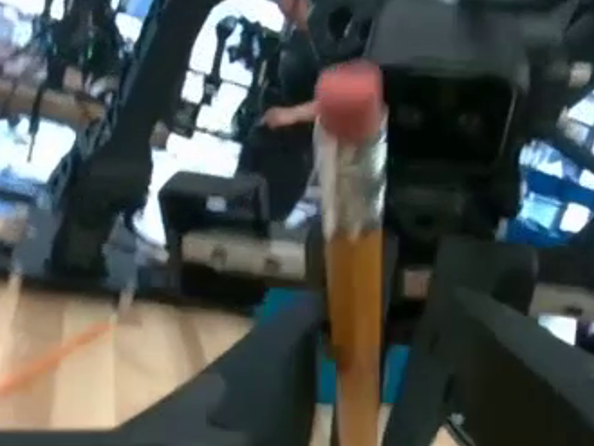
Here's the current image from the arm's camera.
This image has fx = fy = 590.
- Find the depth of the spot at pixel 419,343. No need to be exact. Tell me briefly.
- Close to 15 cm.
- Does the spot at pixel 361,100 sit beyond the 17 cm mark from the camera? Reply YES or NO.
- NO
- Pick the farther one: the spot at pixel 477,403 or the spot at pixel 461,18. Answer in a sentence.
- My answer is the spot at pixel 461,18.
- How far off is the spot at pixel 481,148 from whoever took this picture? No need to be exact. Answer in a sentence.
- Its depth is about 18 cm.
